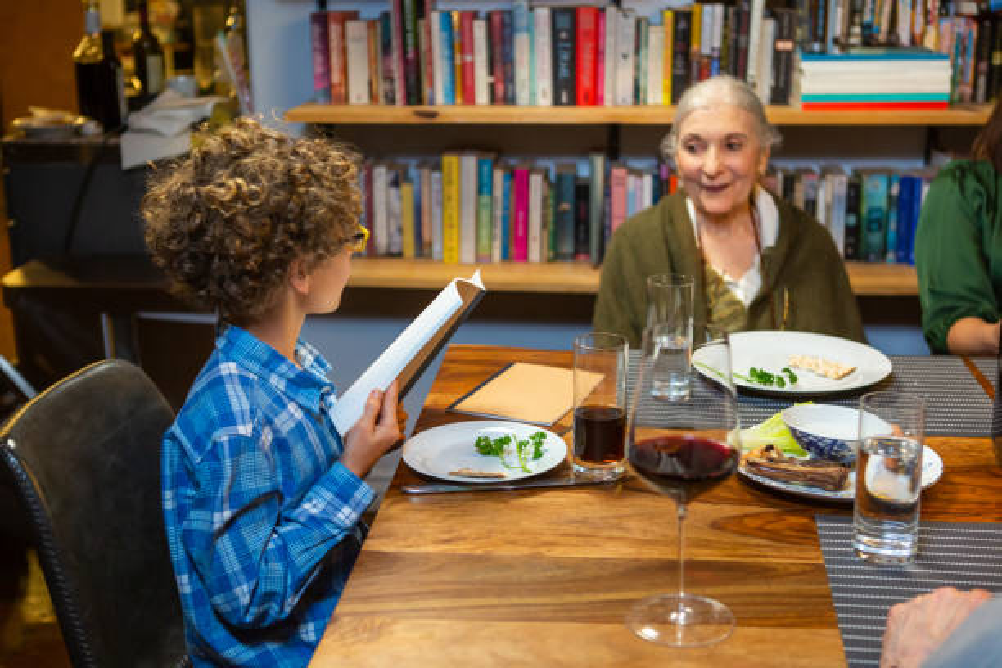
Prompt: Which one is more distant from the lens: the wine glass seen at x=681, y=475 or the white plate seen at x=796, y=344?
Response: white plate

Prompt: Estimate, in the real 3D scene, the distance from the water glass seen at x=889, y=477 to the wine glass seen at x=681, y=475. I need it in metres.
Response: 0.23

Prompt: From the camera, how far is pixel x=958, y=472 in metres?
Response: 1.58

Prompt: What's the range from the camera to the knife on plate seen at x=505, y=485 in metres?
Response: 1.55

